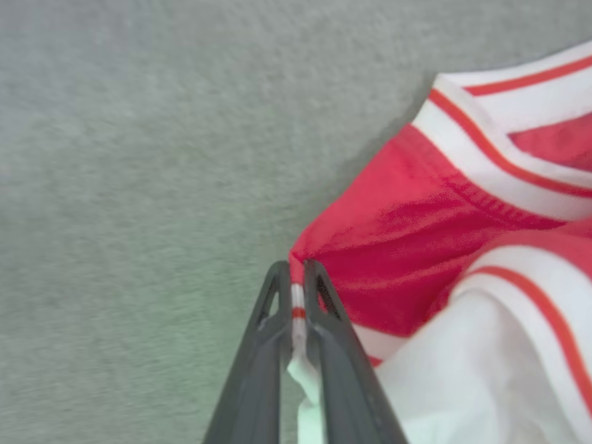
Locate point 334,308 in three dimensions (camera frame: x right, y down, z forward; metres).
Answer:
(0.009, 0.021, 0.082)

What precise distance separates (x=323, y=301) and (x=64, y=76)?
10.7 centimetres

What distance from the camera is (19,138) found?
108 mm

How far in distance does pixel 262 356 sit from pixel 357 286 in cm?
4.8

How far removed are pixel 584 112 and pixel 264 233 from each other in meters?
0.109

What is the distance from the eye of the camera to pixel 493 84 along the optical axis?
101mm

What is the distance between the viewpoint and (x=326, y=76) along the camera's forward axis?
100 millimetres

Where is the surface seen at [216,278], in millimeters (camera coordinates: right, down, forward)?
(-27, 19, 112)

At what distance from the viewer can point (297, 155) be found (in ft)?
0.340

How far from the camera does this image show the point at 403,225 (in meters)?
0.102

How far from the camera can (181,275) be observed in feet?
0.370

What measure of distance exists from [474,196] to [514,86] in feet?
0.123

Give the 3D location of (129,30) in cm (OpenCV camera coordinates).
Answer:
(-5.1, -5.9, 10.0)

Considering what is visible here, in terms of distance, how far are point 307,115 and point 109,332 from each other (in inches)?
4.03

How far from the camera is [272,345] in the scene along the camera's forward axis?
2.75 inches

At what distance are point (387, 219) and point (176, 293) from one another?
75 millimetres

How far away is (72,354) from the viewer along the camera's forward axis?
12.1cm

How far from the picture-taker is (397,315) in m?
0.107
